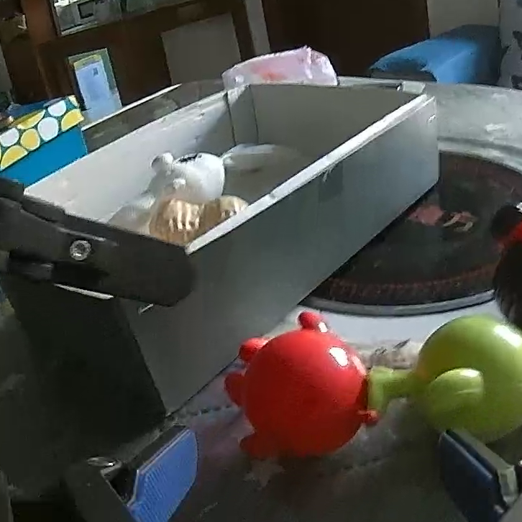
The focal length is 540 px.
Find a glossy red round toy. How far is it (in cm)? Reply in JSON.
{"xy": [303, 387], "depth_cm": 18.7}
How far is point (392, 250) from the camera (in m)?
0.33
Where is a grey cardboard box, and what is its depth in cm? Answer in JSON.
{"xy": [367, 141], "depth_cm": 30.1}
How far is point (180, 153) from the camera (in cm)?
41.9
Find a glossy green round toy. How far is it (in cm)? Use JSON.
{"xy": [479, 374], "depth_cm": 17.1}
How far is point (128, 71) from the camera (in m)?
2.91
